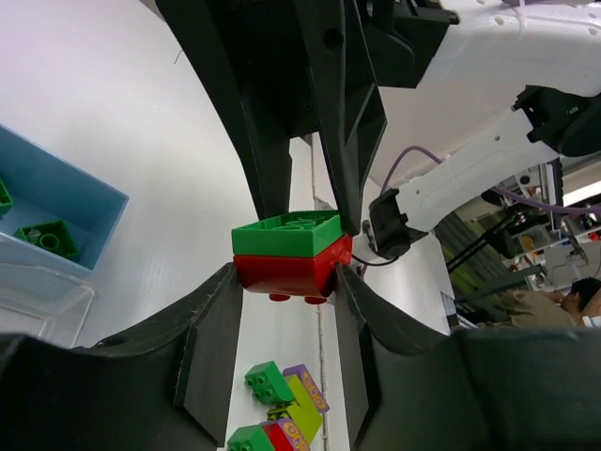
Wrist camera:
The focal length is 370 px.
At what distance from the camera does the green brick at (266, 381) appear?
The camera is separated from the green brick at (266, 381) by 15.2 inches.

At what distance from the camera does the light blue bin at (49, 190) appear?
The camera is separated from the light blue bin at (49, 190) by 11.5 inches.

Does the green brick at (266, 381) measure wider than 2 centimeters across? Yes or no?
Yes.

